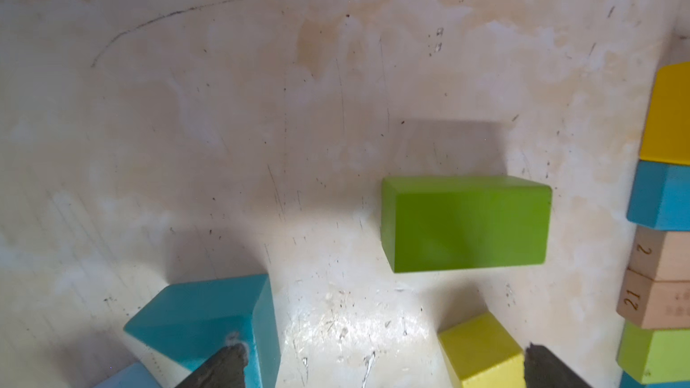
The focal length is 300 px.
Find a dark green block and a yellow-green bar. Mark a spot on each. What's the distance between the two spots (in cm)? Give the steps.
Dark green block: pixel (466, 223), depth ≈ 10.9 cm
Yellow-green bar: pixel (688, 355), depth ≈ 16.0 cm
Offset across the image ≈ 15.3 cm
Depth offset = 16.0 - 10.9 = 5.1 cm
Straight-line distance = sqrt(offset across the image^2 + depth offset^2) = sqrt(15.3^2 + 5.1^2) = 16.1 cm
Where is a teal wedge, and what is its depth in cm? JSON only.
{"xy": [206, 324], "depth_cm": 10.1}
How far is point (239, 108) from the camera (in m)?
0.12
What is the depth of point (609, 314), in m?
0.17
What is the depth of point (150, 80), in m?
0.11
